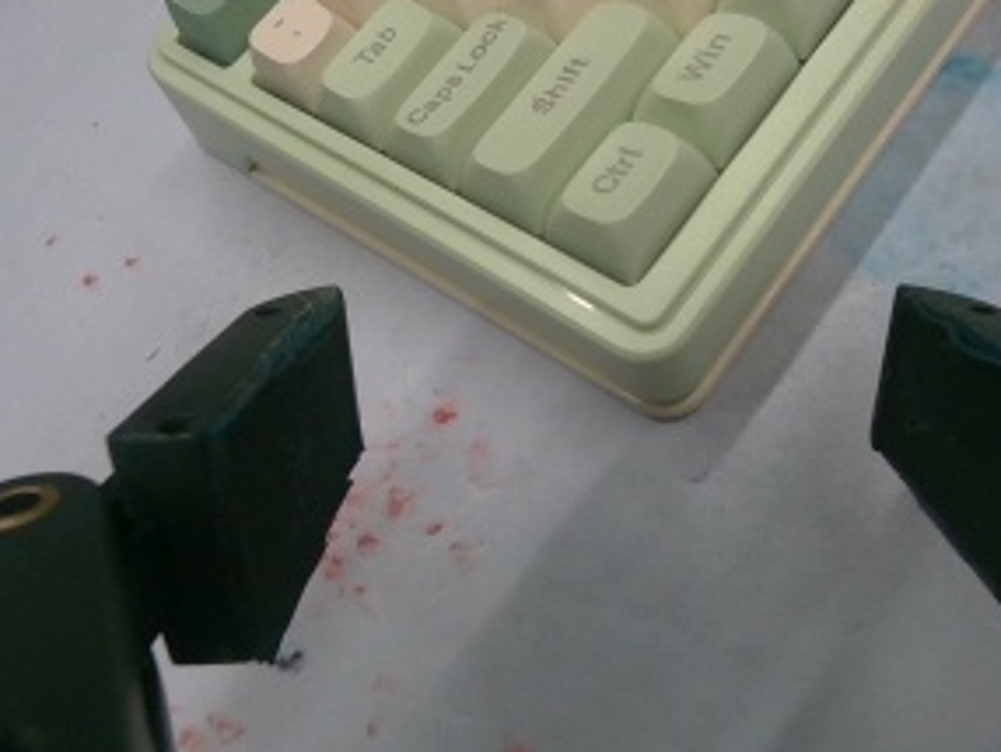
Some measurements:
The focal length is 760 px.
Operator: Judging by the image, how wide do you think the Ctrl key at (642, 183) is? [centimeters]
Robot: I'd say 1.7 centimeters.
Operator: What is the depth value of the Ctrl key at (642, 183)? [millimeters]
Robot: It's about 110 millimeters away.
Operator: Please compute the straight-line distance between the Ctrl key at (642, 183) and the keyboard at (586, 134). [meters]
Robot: Best guess: 0.015 meters.
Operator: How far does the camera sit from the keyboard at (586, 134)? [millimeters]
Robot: The keyboard at (586, 134) sits about 119 millimeters away.
